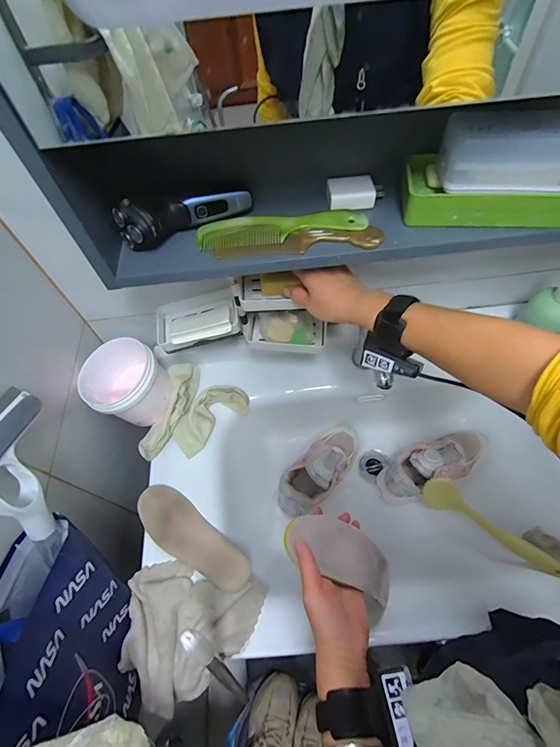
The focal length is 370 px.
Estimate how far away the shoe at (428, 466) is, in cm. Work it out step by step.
Opposite edges: (379, 489), (482, 441)
True span parallel to the image plane ≈ 21.1 cm
Span in the image = √((482 - 379)² + (489 - 441)²) = 114 px
Depth = focal length × true span / span in the image = 370 × 21.1 / 114 = 68.5 cm
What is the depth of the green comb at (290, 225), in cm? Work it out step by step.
Opposite edges: (196, 237), (368, 219)
True span parallel to the image plane ≈ 20.0 cm
Span in the image = √((368 - 196)² + (237 - 219)²) = 173 px
Depth = focal length × true span / span in the image = 370 × 20.0 / 173 = 42.8 cm
